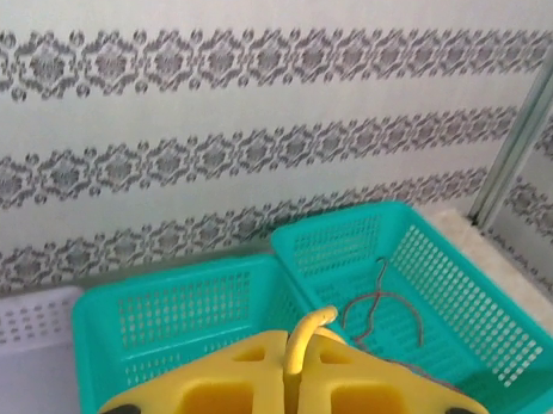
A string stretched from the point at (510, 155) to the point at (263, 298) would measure 0.557 m.
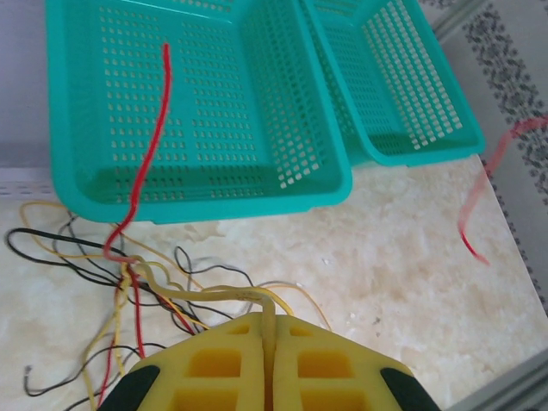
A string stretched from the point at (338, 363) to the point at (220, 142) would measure 0.364 m.
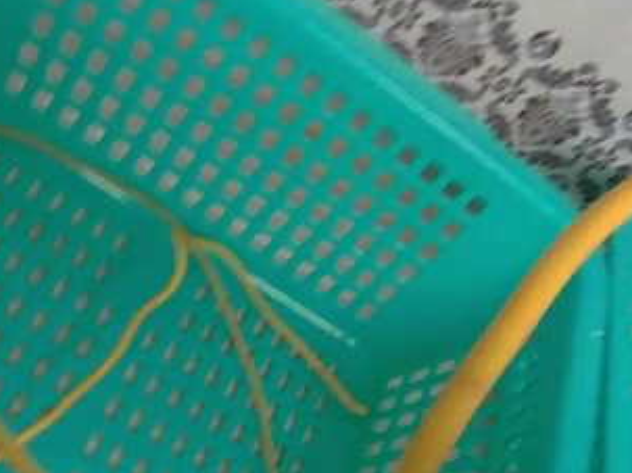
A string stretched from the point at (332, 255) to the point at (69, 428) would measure 0.118 m.
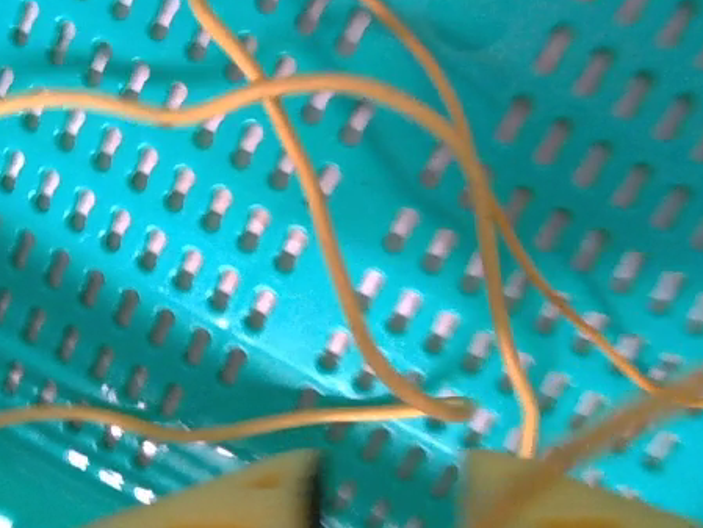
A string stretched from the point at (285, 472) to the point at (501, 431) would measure 0.065 m.
